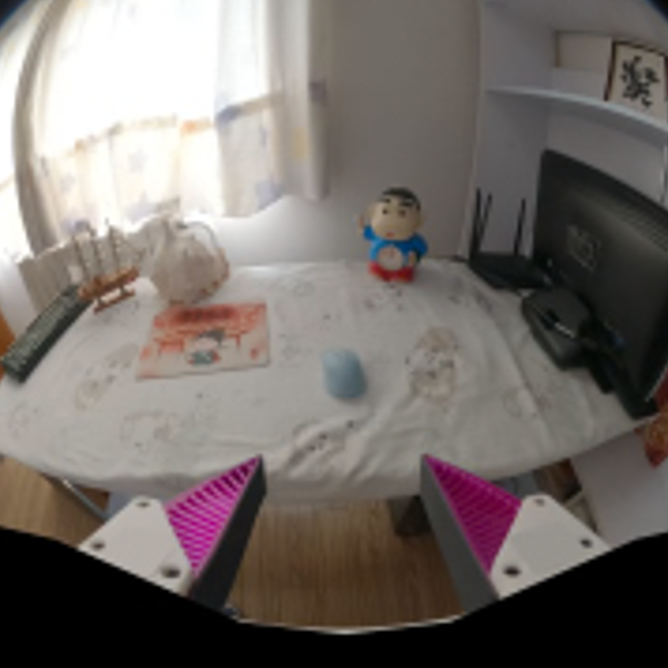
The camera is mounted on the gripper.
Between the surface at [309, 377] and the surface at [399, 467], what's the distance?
20.9 cm
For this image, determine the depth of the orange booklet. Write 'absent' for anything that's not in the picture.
60.3 cm
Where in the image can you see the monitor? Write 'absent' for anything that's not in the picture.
[621, 275]
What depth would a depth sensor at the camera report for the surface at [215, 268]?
74.4 cm
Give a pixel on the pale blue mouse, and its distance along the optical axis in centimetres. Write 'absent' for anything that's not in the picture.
[343, 377], 49.0 cm
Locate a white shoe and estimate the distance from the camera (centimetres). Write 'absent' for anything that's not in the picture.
absent
